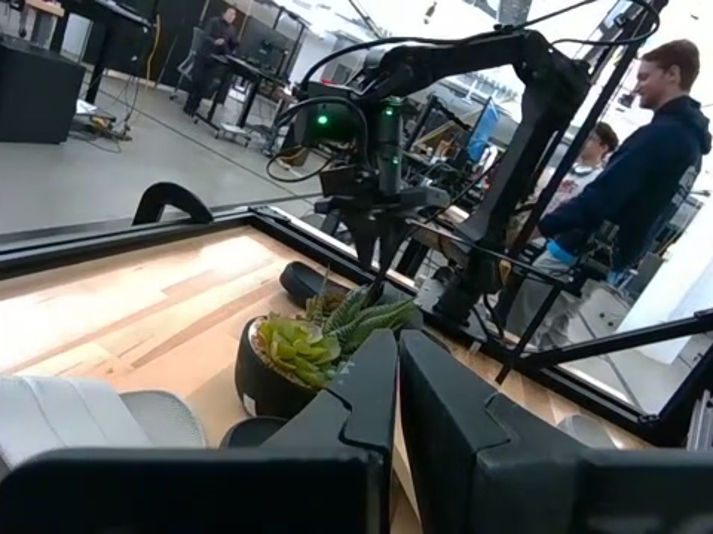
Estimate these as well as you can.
Is the spot at pixel (x=181, y=123) further back in the scene than the spot at pixel (x=37, y=183)?
Yes

Is the spot at pixel (x=603, y=435) further back in the scene than the spot at pixel (x=329, y=239)?
No

Is the spot at pixel (x=226, y=239) further back in the scene than the spot at pixel (x=324, y=367)?
Yes

Camera distance of the spot at pixel (x=508, y=347)? Reply in plain English.
Measured from the camera, the spot at pixel (x=508, y=347) is 73.6cm away.

